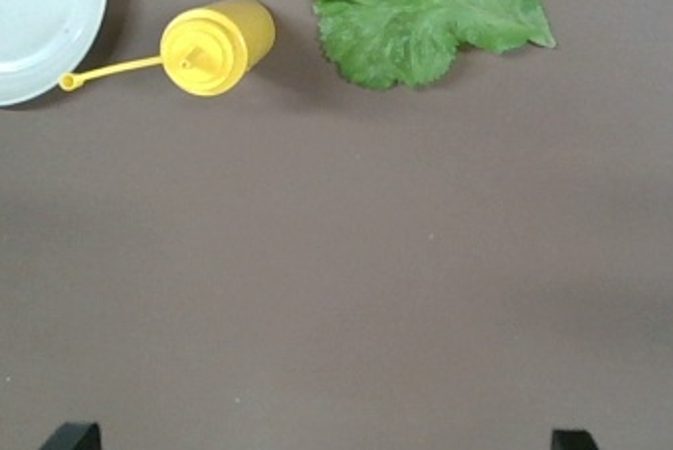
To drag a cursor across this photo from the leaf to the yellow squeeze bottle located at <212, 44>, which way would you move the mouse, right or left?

left

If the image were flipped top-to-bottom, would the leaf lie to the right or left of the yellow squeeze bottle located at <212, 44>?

right

